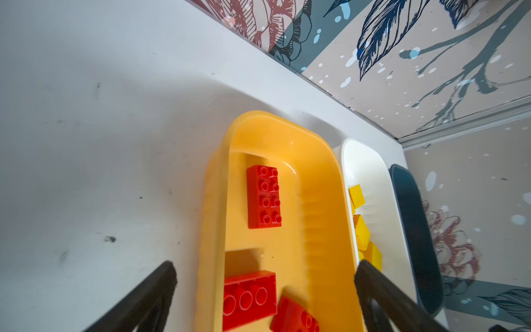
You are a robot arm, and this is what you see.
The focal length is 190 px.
| the yellow brick seen at 362,231 lateral position vs fingertips | right by 15 centimeters |
| fingertips to the red lego seen at 264,217 | 9 centimeters |
| remaining end effector advance to the yellow brick seen at 362,231 | 15 centimeters |
